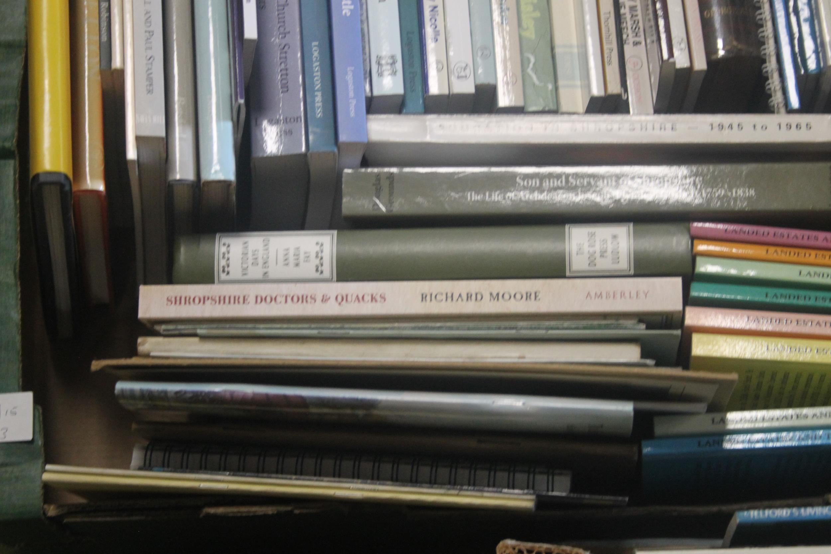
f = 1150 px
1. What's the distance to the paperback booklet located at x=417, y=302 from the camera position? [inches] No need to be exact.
19 inches.
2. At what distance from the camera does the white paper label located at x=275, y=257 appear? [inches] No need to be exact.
20 inches.
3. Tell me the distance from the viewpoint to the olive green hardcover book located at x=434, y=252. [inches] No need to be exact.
20 inches.
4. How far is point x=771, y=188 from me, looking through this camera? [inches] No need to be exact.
20 inches.
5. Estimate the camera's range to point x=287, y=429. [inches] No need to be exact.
20 inches.
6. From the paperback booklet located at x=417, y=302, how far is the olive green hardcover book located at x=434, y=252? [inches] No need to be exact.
1 inch.
